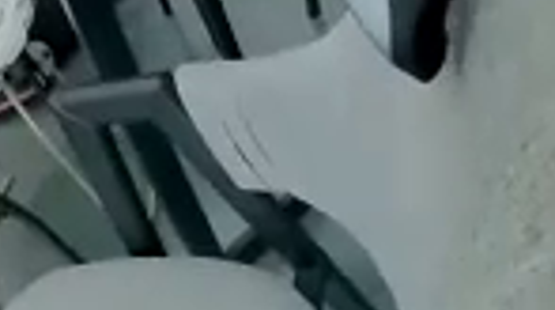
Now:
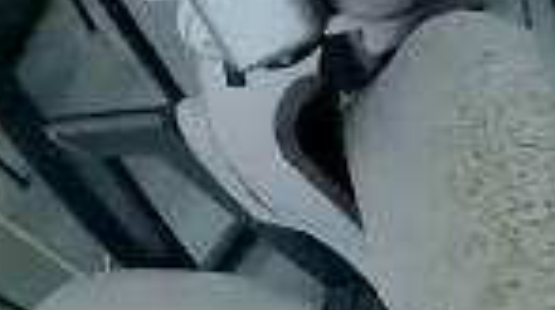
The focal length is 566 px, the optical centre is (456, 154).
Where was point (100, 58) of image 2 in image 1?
[174, 40]
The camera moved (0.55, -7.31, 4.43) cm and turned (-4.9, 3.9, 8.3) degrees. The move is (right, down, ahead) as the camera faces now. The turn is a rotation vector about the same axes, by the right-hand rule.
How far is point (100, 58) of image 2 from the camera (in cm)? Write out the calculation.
Same point in image 1: (174, 40)
Lens distortion: too large to triangulate
Depth by eye ≈ 149.0 cm
